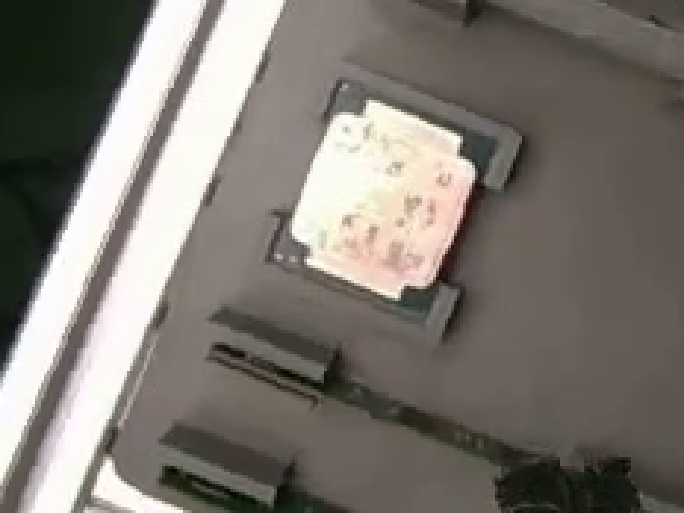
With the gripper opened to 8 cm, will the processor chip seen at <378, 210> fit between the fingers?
Yes.
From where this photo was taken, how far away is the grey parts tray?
33.5 cm.
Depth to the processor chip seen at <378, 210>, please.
32.0 cm.
